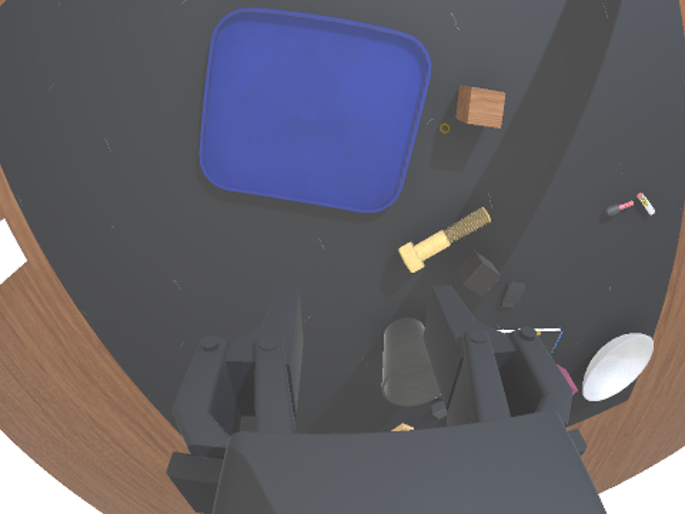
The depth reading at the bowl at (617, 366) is 21 in.
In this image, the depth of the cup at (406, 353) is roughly 15 in.
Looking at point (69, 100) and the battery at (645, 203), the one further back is the battery at (645, 203).
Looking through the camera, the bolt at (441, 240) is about 15 in away.
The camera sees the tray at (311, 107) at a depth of 13 in.
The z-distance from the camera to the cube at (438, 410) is 21 in.
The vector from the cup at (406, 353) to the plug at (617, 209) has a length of 13 in.
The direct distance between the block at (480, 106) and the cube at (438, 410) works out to 18 in.
